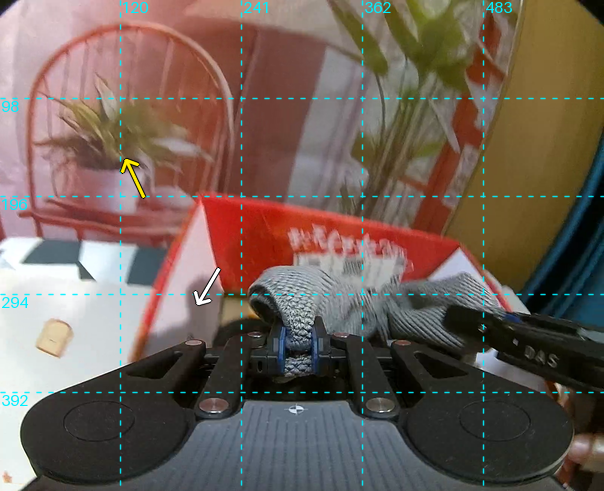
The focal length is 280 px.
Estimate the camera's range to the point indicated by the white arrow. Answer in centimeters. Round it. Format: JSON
{"result_cm": 22}
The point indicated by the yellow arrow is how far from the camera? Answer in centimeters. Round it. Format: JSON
{"result_cm": 40}
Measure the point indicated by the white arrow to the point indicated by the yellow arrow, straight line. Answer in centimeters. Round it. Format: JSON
{"result_cm": 34}
